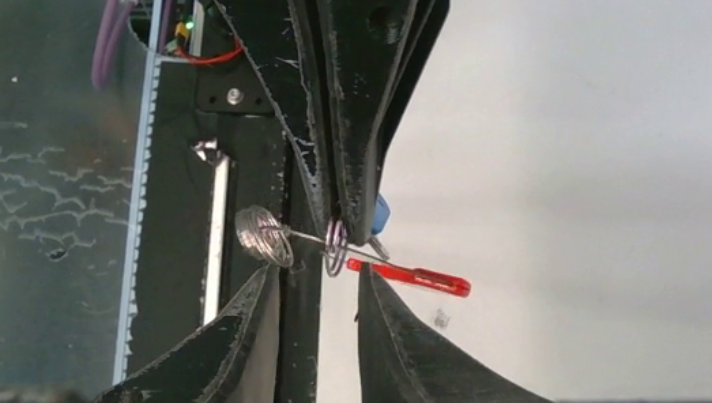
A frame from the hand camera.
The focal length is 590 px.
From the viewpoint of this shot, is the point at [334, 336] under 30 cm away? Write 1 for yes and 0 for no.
0
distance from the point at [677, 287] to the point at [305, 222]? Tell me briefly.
Looks like 31.5 cm.
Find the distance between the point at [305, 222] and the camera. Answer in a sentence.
It's 49.8 cm away.
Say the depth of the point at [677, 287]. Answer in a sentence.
It's roughly 50.1 cm from the lens.
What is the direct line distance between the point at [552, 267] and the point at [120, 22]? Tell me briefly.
roughly 43.4 cm
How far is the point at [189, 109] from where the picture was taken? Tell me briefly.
Estimated at 50.5 cm.
